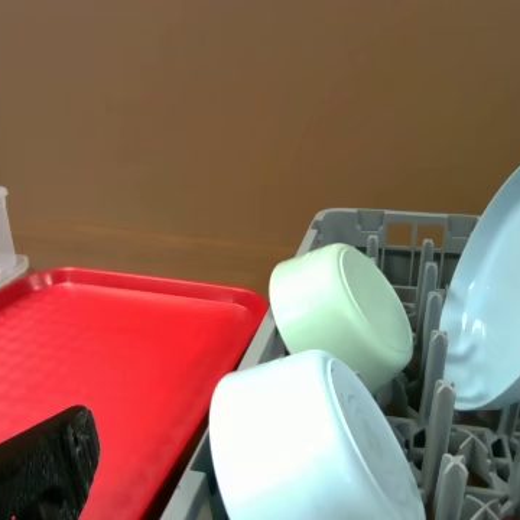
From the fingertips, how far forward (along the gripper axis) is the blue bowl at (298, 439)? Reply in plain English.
6.2cm from the fingertips.
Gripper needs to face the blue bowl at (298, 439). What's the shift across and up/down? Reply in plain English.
That's 0.9cm left and 6.6cm down.
